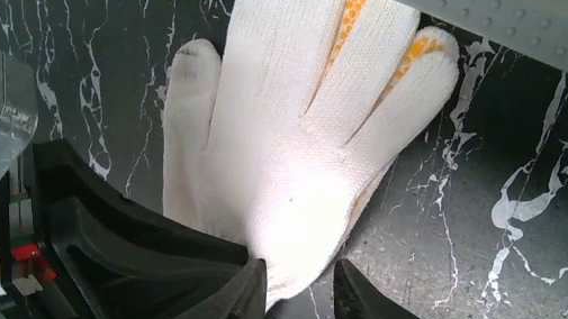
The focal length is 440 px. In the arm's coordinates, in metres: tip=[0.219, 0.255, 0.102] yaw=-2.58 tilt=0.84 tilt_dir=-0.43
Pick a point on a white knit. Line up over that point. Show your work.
White knit: at (282, 142)
Where the gripper would land: (392, 223)
Gap right in the image ≈ -0.055 m
Gap up in the image ≈ 0.039 m
Image right, in the arm's axes = (cos(yaw), sin(yaw)) = (cos(-2.58), sin(-2.58)) = (-0.846, -0.533)
Image up, in the arm's axes = (-sin(yaw), cos(yaw)) = (0.533, -0.846)
Move = gap right × image right + gap up × image up = -0.055 × (-0.846, -0.533) + 0.039 × (0.533, -0.846) = (0.067, -0.004) m
New position = tip + move = (0.219, 0.255) + (0.067, -0.004) = (0.286, 0.251) m
Length of the move = √(0.067² + (-0.004)²) = 0.067 m
Lined up to begin with (within 0.02 m)? 0.067 ≥ 0.02, so no
